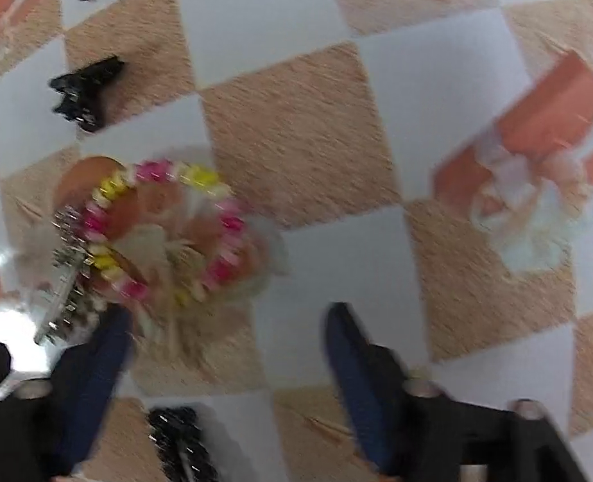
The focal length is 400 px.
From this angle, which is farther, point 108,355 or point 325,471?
point 325,471

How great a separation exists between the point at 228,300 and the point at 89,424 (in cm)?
8.6

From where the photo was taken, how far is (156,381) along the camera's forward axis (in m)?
0.17

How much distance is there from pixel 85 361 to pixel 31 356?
0.15 metres

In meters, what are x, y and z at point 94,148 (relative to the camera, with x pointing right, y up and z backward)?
(-0.091, 0.042, -0.160)

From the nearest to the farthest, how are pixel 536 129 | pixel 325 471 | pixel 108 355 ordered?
1. pixel 108 355
2. pixel 536 129
3. pixel 325 471

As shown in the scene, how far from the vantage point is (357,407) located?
85 millimetres

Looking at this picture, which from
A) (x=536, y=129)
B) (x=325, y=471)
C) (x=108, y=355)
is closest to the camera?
(x=108, y=355)

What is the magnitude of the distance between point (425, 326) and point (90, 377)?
0.12 m

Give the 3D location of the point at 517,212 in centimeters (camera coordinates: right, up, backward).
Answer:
(8.5, 0.9, -13.3)

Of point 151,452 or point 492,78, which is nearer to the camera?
point 492,78

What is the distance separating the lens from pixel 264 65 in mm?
143

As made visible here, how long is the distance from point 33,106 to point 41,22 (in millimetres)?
50

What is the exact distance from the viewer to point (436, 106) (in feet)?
0.44

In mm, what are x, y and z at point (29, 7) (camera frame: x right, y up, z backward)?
(-148, 135, -159)

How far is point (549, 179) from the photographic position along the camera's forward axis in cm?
12.9

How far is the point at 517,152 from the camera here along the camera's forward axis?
13.1 centimetres

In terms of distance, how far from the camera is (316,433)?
0.16 metres

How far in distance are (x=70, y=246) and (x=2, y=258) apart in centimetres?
6.0

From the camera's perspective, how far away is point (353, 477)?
6.13 inches

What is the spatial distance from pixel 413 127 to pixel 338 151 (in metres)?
0.03

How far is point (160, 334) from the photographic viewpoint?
16.4 cm

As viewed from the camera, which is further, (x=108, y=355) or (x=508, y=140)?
(x=508, y=140)
